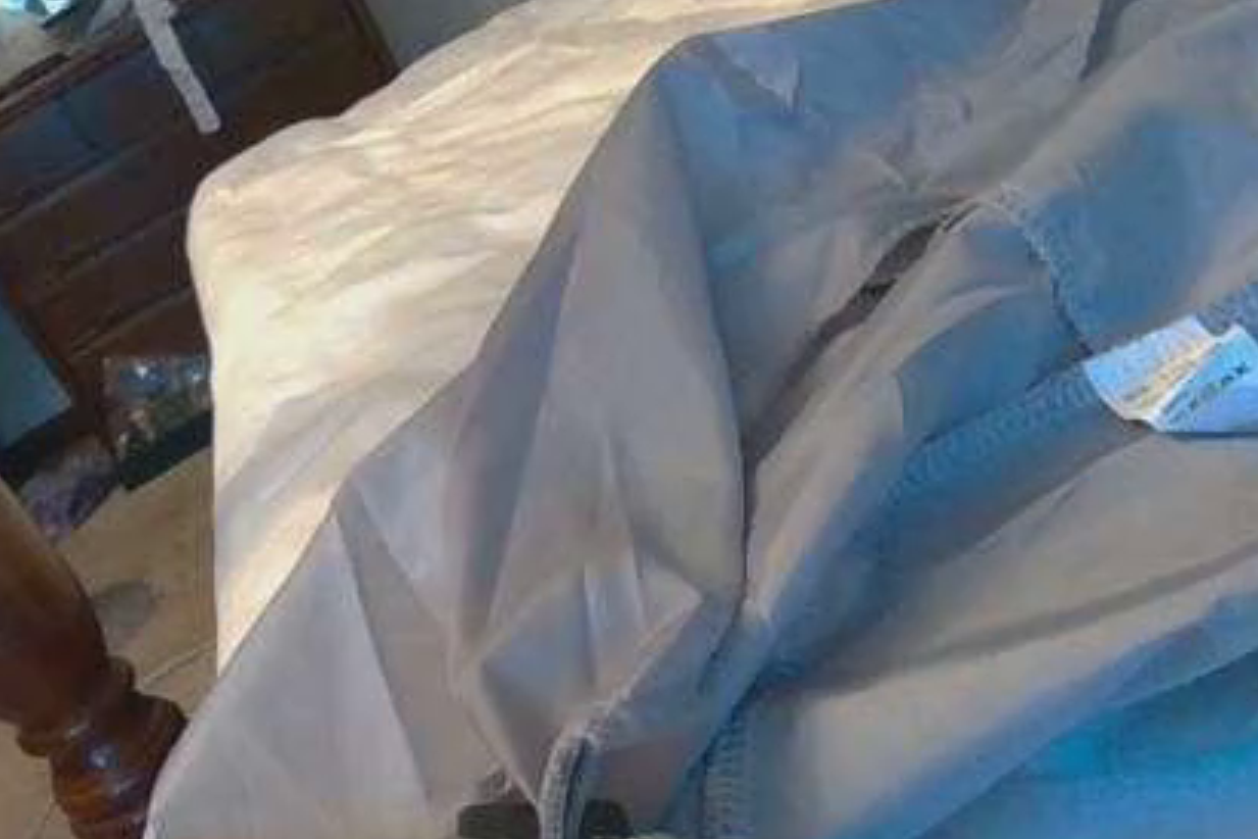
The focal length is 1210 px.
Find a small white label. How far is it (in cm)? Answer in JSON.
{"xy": [1179, 378], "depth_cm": 24.5}
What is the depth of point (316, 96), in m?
3.007
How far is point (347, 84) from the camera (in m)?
3.015
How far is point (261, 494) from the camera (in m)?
0.588
